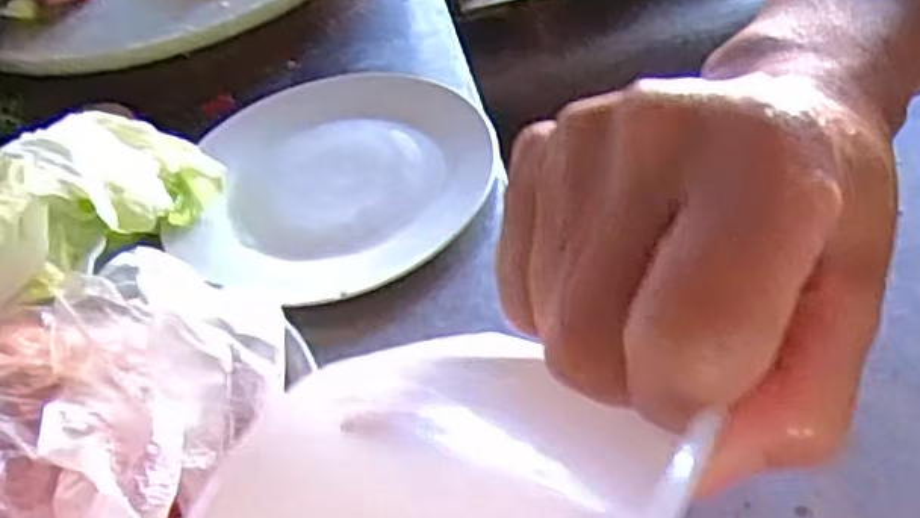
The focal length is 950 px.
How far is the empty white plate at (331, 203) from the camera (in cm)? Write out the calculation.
Edge pixels: (165, 245), (495, 134)
True size ≈ 25.9 cm
Size in pixels = √((495 - 165)² + (245 - 134)²) = 348 px
Depth = focal length · true size / size in pixels = 950 · 25.9 / 348 = 70.7 cm
